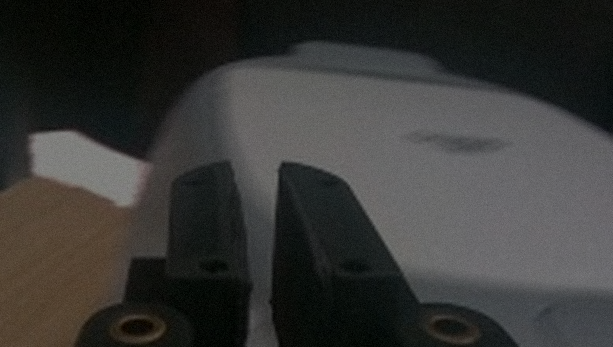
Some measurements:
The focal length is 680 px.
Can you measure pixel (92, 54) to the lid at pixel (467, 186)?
That's roughly 58 inches.
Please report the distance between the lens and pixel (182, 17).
The depth is 56 inches.
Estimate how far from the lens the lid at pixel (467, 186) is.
The lid at pixel (467, 186) sits about 9 inches away.
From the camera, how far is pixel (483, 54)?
Roughly 49 inches.
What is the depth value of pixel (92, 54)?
Depth: 61 inches.
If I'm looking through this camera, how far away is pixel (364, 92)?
That's 11 inches.
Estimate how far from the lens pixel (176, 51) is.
The depth is 58 inches.
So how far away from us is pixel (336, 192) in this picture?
Pixel (336, 192) sits about 4 inches away.
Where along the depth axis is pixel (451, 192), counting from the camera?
About 9 inches.
